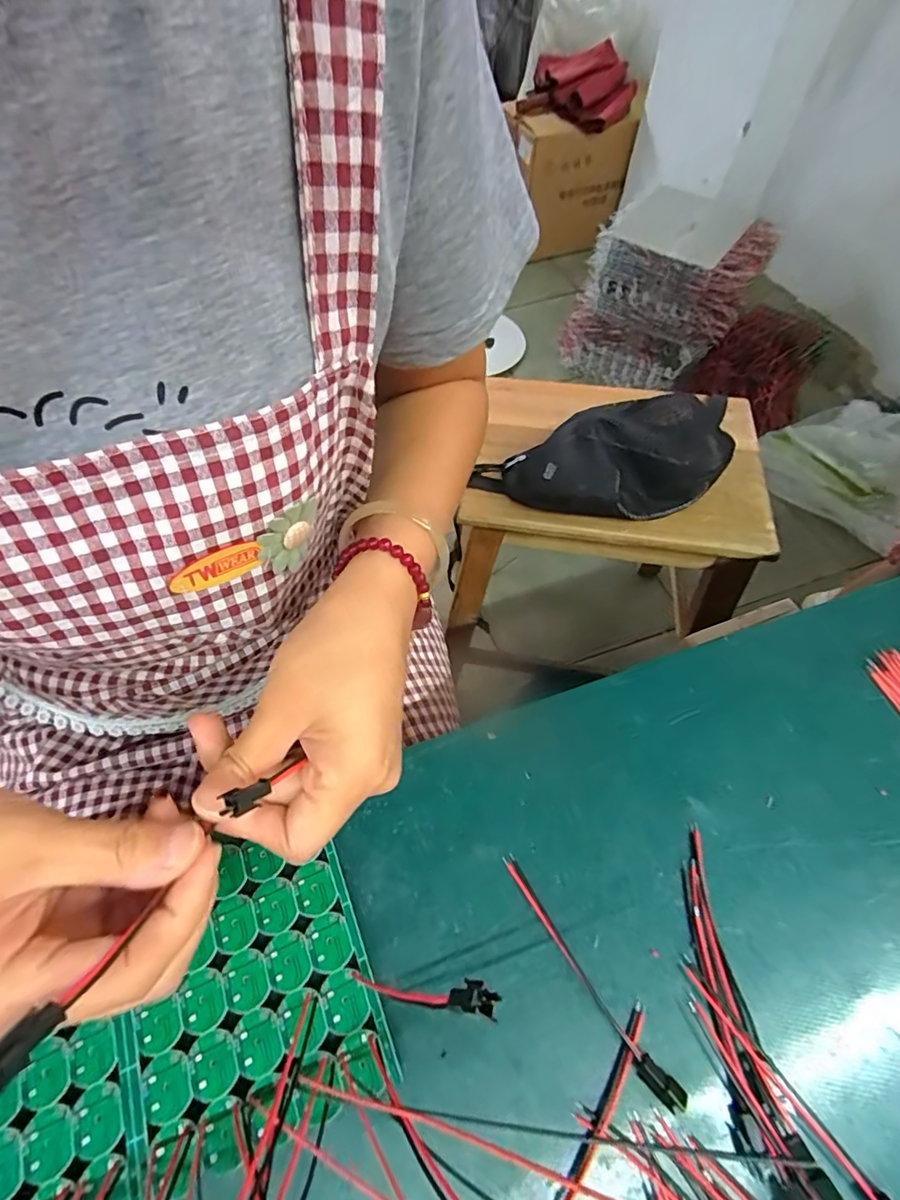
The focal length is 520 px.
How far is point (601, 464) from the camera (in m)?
0.586
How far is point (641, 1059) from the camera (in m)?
0.220
